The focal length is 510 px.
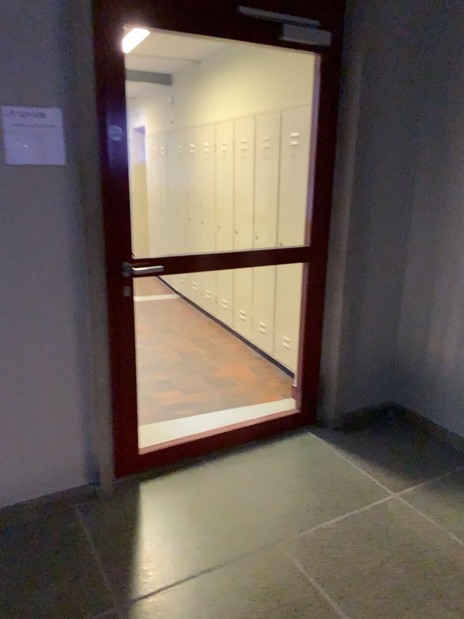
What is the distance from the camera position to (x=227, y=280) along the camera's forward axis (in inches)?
186

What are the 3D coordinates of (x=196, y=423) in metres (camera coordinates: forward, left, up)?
(3.11, 0.21, -0.73)

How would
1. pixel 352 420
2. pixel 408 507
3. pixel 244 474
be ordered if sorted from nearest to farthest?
pixel 408 507, pixel 244 474, pixel 352 420

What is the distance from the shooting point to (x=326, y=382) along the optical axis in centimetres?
301

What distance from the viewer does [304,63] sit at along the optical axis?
3221 millimetres

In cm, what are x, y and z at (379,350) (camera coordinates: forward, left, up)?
(316, -92, -30)

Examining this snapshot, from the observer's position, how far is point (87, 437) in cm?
235

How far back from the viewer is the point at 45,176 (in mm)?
1990

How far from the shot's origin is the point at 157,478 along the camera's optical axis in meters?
2.52

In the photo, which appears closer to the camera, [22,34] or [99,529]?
[22,34]

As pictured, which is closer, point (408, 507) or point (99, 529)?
point (99, 529)

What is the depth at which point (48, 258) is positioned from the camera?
2.07 m

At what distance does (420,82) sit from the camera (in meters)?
2.75

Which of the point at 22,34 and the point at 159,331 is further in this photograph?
the point at 159,331

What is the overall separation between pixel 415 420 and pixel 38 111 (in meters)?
2.59

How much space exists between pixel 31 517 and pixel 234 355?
2.27 m

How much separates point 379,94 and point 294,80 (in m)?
0.79

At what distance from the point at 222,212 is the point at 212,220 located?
0.28 metres

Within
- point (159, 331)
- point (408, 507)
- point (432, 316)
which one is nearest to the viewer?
point (408, 507)

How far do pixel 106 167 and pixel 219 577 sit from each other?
5.50ft

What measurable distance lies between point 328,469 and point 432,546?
642mm

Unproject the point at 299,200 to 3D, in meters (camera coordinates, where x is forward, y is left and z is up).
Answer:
(3.42, -0.46, 0.68)

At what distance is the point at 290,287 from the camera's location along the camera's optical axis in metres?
3.76
